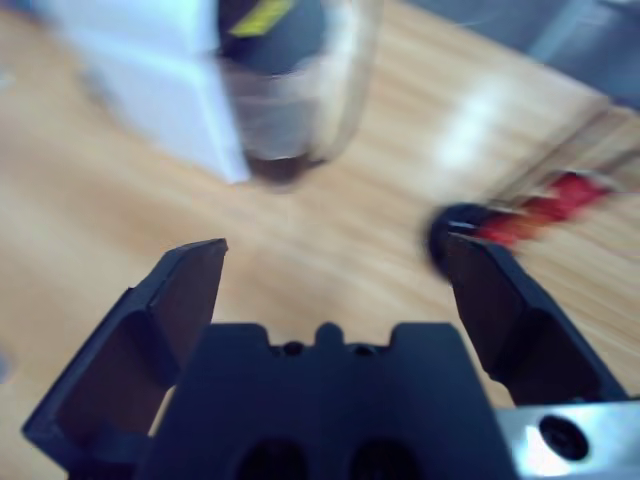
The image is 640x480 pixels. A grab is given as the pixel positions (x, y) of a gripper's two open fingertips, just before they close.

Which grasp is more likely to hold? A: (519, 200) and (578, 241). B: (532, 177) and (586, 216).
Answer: B

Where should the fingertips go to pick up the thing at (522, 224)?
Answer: [[527, 161], [581, 242]]

